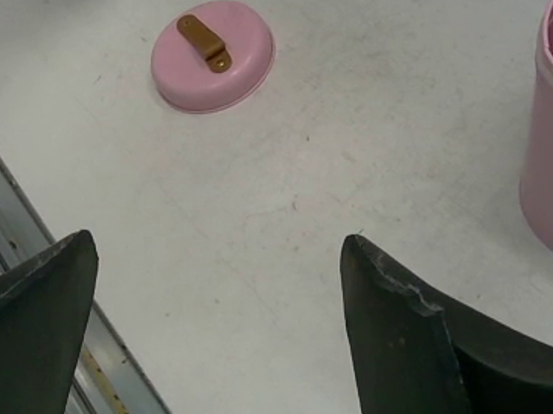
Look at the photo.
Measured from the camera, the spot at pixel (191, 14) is 514 millimeters away.
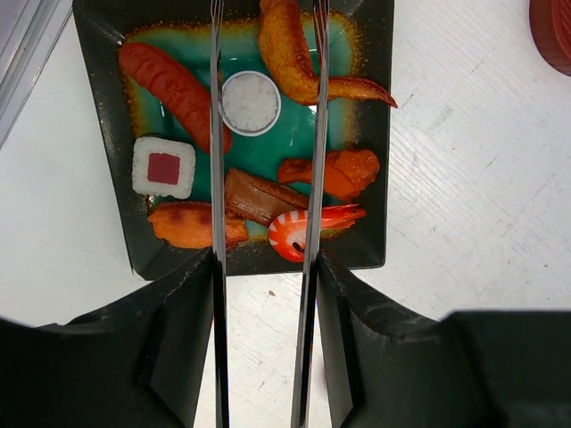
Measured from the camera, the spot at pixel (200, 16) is 229 millimeters away.
